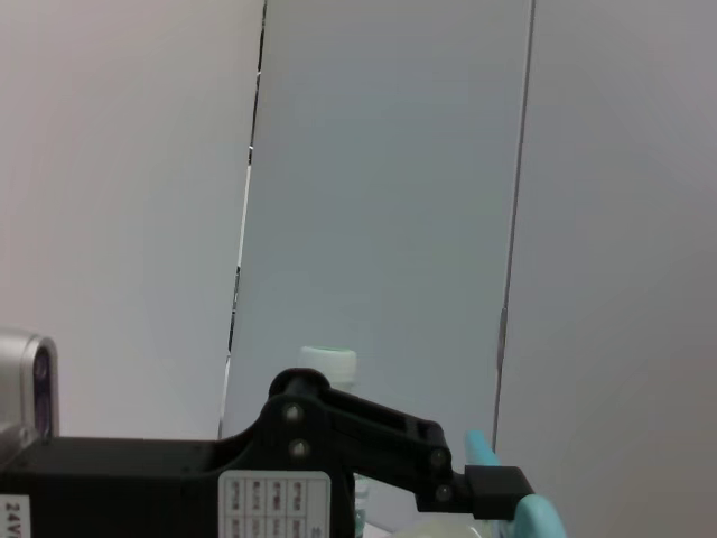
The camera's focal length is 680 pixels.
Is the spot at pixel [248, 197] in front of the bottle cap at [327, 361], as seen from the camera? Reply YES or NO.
NO.
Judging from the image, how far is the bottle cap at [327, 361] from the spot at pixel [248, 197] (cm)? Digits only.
52.0
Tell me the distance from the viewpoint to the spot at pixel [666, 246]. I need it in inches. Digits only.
18.8
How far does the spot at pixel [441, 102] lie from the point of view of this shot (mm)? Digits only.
638
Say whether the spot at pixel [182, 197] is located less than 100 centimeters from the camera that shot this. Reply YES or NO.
YES.
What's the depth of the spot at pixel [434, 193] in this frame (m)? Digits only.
0.633
